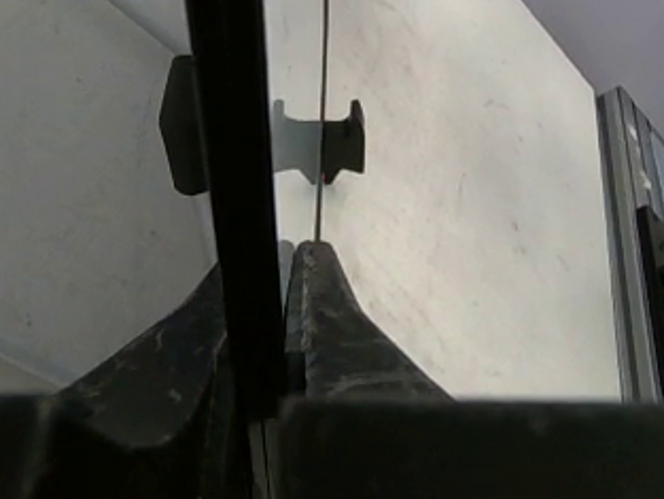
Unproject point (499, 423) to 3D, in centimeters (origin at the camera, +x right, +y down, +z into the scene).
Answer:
(0.7, 0.7, 3.4)

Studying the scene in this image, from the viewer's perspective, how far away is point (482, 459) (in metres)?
0.033

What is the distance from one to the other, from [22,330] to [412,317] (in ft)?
0.618

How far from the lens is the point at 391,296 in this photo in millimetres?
364

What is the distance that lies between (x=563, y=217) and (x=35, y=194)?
1.335ft

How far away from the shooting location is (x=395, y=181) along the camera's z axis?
16.19 inches

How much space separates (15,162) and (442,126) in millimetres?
294

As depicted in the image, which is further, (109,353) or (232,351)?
(109,353)

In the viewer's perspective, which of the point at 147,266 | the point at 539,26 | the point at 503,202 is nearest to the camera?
the point at 147,266

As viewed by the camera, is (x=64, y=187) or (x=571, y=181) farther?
(x=571, y=181)

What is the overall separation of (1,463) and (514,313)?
423 millimetres

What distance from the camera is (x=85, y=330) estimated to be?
0.236 meters

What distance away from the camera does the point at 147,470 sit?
0.057 meters

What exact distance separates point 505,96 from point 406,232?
237mm

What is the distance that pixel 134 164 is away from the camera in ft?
0.914

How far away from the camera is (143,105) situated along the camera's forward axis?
29.5 cm

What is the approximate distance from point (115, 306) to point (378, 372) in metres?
0.174

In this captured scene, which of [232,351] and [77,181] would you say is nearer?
[232,351]

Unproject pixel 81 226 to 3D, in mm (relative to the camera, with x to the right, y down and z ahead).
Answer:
(-76, -7, 250)

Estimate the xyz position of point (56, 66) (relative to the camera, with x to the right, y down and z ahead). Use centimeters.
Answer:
(-9.2, -6.1, 27.1)

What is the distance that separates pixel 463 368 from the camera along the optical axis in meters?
0.381

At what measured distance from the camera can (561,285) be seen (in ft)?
1.676

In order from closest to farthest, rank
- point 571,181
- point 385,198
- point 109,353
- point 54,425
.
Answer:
point 54,425
point 109,353
point 385,198
point 571,181
